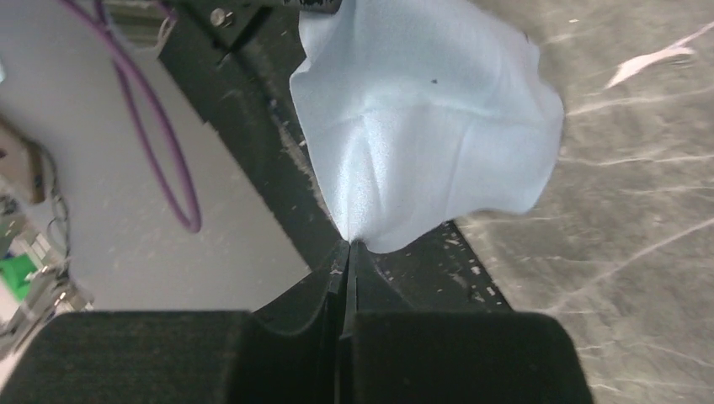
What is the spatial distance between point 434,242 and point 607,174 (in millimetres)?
102

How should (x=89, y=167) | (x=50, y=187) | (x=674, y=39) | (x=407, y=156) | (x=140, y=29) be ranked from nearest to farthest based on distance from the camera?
1. (x=407, y=156)
2. (x=674, y=39)
3. (x=140, y=29)
4. (x=89, y=167)
5. (x=50, y=187)

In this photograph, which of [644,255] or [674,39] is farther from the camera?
[644,255]

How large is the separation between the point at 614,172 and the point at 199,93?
0.280 m

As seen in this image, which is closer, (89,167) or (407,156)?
(407,156)

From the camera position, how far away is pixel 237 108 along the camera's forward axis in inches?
10.57

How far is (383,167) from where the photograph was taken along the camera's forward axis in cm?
13.2

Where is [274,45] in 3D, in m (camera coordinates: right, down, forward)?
(-0.060, -0.104, 0.243)

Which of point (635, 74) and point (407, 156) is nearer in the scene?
point (407, 156)

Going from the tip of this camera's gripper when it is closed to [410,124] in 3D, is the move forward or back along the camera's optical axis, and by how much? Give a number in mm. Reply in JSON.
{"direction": "back", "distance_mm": 19}

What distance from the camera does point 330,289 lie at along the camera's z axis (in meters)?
0.091

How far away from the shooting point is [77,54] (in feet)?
1.102

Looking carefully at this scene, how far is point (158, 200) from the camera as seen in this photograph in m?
0.351

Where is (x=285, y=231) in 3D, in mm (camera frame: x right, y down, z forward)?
(-61, 24, 286)

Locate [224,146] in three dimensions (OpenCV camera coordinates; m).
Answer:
(-0.110, -0.042, 0.288)

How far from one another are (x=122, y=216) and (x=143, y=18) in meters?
0.210

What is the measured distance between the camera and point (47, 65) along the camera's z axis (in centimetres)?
36.3

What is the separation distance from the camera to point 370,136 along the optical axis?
129 mm

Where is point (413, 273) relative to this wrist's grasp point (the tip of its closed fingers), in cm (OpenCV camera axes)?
(4.0, 3.1, 10.1)

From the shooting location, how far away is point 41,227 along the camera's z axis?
19.07 inches

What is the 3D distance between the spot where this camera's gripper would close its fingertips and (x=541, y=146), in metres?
0.108

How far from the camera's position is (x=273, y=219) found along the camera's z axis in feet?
0.948

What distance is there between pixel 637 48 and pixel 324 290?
0.176 metres

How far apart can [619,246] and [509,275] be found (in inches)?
2.34

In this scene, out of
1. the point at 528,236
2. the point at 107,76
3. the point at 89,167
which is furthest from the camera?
the point at 89,167

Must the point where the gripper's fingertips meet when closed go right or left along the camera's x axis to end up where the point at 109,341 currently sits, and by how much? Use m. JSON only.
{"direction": "left", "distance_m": 0.016}
